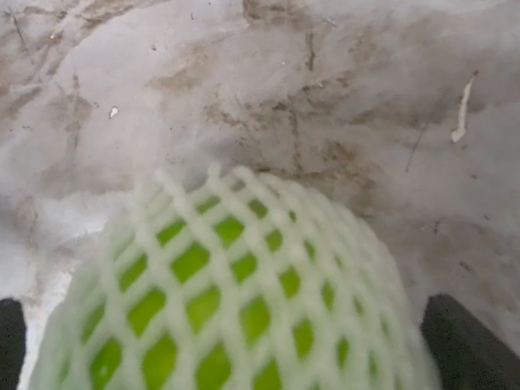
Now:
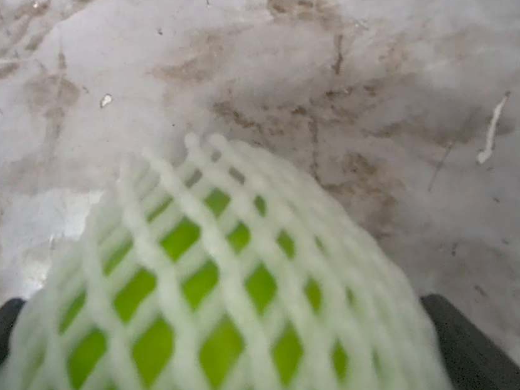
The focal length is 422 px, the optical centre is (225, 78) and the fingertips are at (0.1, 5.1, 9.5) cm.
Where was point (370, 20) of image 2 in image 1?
[337, 17]
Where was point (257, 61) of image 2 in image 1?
[238, 65]
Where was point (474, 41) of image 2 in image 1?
[438, 26]
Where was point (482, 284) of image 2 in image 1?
[467, 260]
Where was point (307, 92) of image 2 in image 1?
[284, 89]
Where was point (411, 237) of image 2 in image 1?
[393, 217]
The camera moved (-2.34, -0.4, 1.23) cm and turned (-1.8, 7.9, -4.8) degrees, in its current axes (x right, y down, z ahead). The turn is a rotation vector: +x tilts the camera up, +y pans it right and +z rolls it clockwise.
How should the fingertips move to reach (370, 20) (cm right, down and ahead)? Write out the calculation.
In image 1: (337, 17)
Lens distortion: small
With the camera's turn undone = (337, 17) rotated by (1.8, -7.9, 4.8) degrees = (282, 12)
Shift in x = 282 - 370 = -88 px
Pixels from centre = 282 - 225 = 57 px
Depth = (focal length * move right - pixels from centre * move ahead) / shift = (422 * (-2.34) - 57 * 1.23) / (-88) = (-987.48 - 70.11) / (-88) = -1057.59 / (-88) = 12.0 cm
Right of the camera: about 4.1 cm
Down from the camera: about -1.5 cm
From the fingertips = (right, down, depth) - fingertips = (4.1, -1.5, 12.0) - (0.1, 5.1, 9.5) = (4.0, -6.6, 2.5) cm
Between the fingers? no
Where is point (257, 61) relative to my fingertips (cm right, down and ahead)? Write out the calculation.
In image 1: (238, 65)
Lens distortion: small
With the camera's turn undone = (238, 65) rotated by (1.8, -7.9, 4.8) degrees = (181, 50)
Shift in x = 181 - 257 = -76 px
Pixels from centre = 181 - 225 = -44 px
Depth = (focal length * move right - pixels from centre * move ahead) / shift = (422 * (-2.34) - (-44) * 1.23) / (-76) = (-987.48 - (-54.12)) / (-76) = -933.36 / (-76) = 12.3 cm
Right of the camera = (x - centre x) * depth / focal length = (257 - 225) * 12.3 / 422 = 0.9 cm
Down from the camera = (y - centre y) * depth / focal length = (61 - 78) * 12.3 / 422 = -0.5 cm
From the fingertips = (right, down, depth) - fingertips = (0.9, -0.5, 12.3) - (0.1, 5.1, 9.5) = (0.8, -5.6, 2.8) cm
Between the fingers? no
